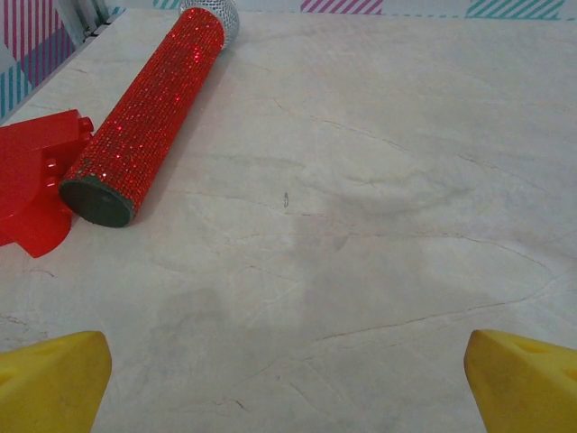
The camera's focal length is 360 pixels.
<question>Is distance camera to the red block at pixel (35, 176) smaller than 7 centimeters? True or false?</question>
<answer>False.</answer>
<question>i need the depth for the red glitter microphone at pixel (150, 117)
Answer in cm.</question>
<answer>About 20.1 centimeters.</answer>
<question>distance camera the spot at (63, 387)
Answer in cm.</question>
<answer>About 7.6 centimeters.</answer>
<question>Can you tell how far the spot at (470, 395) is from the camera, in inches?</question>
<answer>About 5.3 inches.</answer>
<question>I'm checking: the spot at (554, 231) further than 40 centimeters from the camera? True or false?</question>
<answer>False.</answer>
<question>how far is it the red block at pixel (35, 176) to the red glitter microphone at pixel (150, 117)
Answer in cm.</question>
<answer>About 6.5 centimeters.</answer>
